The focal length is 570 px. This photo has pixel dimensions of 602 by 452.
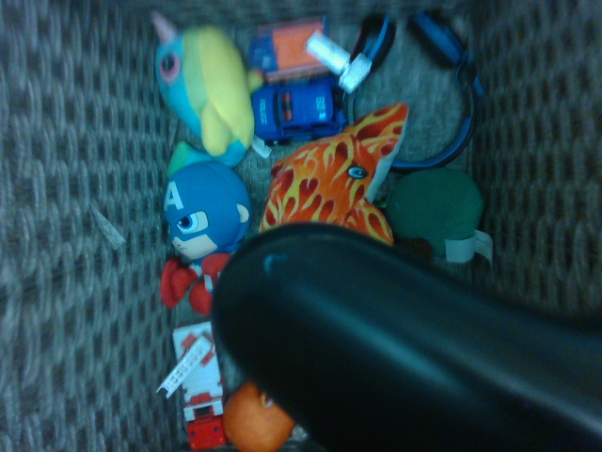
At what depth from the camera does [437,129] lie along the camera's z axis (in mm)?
519

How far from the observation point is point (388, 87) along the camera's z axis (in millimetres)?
522
